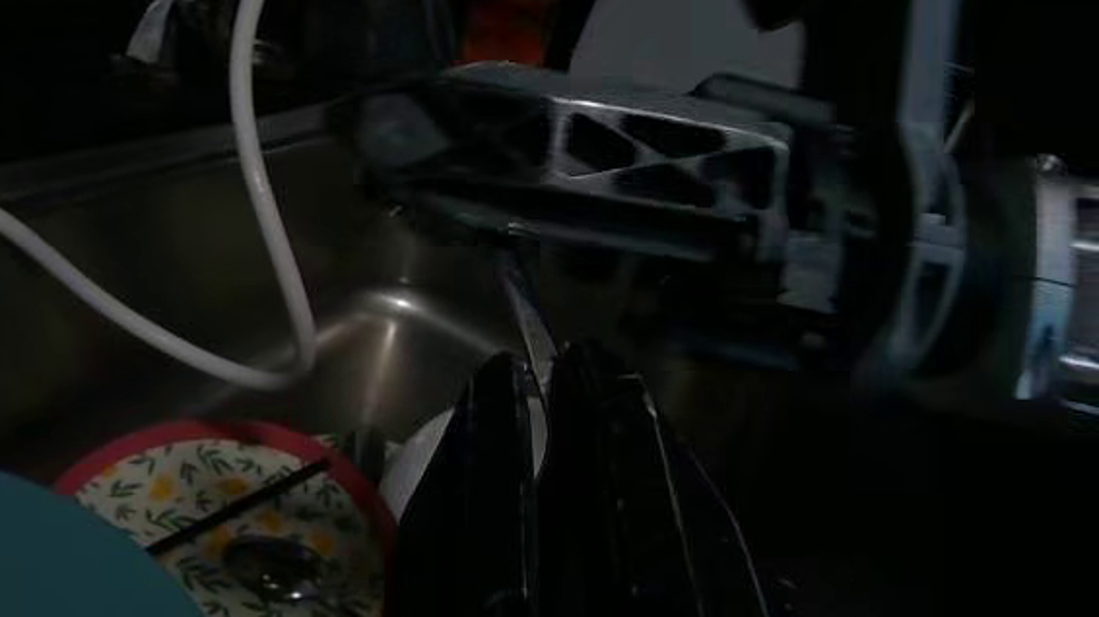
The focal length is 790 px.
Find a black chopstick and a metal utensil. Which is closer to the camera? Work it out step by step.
Black chopstick: at (307, 472), depth ≈ 51.4 cm
Metal utensil: at (280, 569), depth ≈ 45.3 cm
Compare the depths: 45.3 < 51.4
Closer to the camera: metal utensil
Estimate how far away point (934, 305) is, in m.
0.158
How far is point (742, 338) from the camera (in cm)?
16.2
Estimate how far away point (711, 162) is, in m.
0.150
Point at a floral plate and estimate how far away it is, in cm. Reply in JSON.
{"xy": [152, 482], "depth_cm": 47.5}
